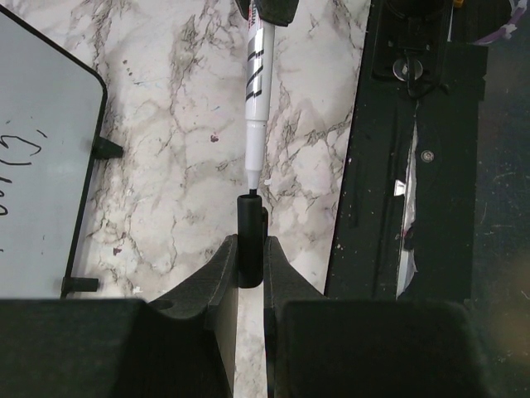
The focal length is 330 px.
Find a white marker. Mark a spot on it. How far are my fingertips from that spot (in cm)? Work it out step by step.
Where the fingertips would meet: at (253, 244), depth ≈ 14.9 cm
White marker: at (260, 29), depth ≈ 11.9 cm
Forward = object depth − fingertip depth = 11.9 − 14.9 = -3.0 cm
Right of the fingertips ≈ 0.4 cm
Down from the fingertips ≈ -8.3 cm
Total distance = √(forward² + right² + down²) = √((-3.0)² + 0.4² + (-8.3)²) = 8.8 cm
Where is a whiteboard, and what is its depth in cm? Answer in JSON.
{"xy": [52, 97], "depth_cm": 29.7}
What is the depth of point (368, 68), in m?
0.349
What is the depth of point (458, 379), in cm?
2.9
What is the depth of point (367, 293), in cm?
29.3
